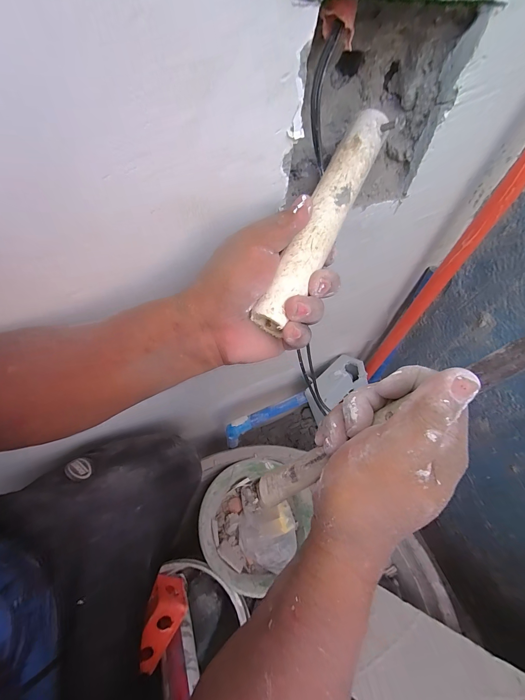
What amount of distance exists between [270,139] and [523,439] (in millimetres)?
478

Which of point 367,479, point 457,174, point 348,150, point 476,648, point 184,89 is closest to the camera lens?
point 367,479

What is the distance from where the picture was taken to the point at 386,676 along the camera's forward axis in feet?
1.38

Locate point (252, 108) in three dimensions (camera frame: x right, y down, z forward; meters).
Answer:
(-0.006, -0.151, 0.189)

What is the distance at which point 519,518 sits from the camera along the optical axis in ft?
1.46

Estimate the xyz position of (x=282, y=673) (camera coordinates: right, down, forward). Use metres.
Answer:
(0.011, 0.169, 0.158)

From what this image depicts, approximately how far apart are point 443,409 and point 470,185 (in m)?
0.32

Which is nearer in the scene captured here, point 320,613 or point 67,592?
point 320,613

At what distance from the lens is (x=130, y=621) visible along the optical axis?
12.02 inches

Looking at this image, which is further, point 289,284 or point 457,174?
point 457,174

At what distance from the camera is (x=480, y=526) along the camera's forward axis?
19.93 inches

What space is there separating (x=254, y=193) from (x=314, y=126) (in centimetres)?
7.2

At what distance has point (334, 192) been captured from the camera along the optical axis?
0.22 m

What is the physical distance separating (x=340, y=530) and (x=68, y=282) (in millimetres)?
262

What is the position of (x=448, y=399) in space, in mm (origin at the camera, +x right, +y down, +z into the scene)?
(88, 23, 143)

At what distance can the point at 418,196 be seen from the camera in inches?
12.27

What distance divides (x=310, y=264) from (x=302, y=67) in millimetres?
115

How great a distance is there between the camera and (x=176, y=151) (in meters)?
0.19

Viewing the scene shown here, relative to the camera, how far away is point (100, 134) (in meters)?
0.17

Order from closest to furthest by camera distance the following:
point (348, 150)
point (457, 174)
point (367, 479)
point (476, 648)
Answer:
point (367, 479), point (348, 150), point (457, 174), point (476, 648)

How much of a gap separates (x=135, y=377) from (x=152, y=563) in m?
0.27

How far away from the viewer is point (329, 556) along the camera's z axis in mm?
160

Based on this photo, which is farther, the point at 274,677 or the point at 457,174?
the point at 457,174
